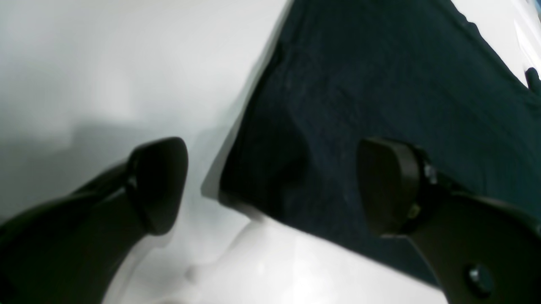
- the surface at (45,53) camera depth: 10.8 centimetres
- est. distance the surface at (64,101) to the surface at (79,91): 0.8 centimetres
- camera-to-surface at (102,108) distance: 11.2 centimetres
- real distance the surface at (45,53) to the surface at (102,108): 3.7 centimetres
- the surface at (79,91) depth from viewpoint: 11.0 centimetres
